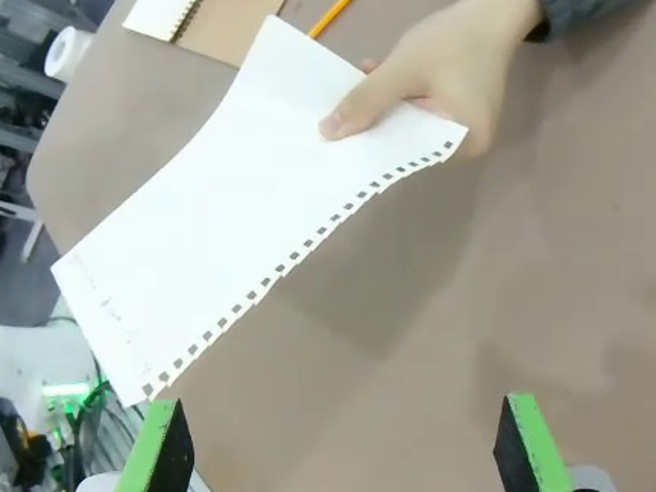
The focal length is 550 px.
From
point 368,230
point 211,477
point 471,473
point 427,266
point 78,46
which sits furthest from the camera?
point 78,46

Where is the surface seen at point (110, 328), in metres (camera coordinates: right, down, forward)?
(-0.103, 0.039, 0.246)

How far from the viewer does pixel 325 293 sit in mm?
434

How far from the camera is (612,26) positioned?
1.107ft

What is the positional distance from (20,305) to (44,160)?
2.09 m

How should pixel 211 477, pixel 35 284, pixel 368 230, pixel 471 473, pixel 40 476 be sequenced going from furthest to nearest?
pixel 35 284, pixel 40 476, pixel 211 477, pixel 368 230, pixel 471 473

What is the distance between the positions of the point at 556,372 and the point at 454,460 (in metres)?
0.09

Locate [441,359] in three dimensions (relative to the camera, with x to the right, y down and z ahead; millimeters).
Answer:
(78, 79, 372)

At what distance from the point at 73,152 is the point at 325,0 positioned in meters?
0.42

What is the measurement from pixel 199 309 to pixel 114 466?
67.6cm

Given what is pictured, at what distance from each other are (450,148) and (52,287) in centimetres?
244.4

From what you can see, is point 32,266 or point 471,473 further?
point 32,266

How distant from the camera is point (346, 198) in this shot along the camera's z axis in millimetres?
250

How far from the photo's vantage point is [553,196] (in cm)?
34.6

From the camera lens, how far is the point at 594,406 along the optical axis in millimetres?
308

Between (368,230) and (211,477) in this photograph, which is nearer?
(368,230)

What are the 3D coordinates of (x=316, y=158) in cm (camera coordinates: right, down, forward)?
(-0.6, -4.5, 28.5)

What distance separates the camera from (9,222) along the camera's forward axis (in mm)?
2699

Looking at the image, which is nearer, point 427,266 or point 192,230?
point 192,230

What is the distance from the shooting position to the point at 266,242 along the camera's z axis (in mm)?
249

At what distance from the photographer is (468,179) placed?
0.38m

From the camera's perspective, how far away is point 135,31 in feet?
2.20

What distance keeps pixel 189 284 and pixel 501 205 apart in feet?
0.73
